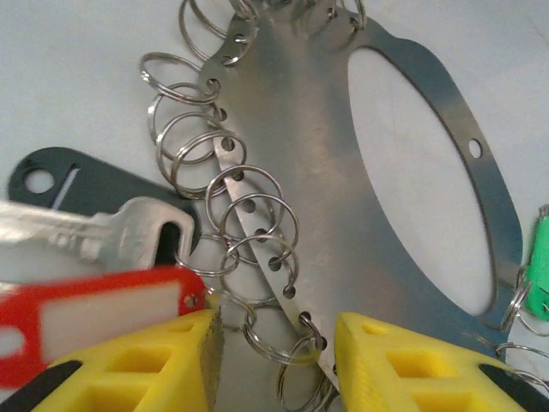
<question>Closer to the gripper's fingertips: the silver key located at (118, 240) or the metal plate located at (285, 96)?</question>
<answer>The silver key</answer>
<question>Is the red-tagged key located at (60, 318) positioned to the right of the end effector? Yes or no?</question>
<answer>No</answer>
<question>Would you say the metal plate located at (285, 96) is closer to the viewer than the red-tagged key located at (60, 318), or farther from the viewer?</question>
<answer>Farther</answer>
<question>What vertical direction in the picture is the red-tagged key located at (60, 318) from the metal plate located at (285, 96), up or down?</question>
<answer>Down</answer>
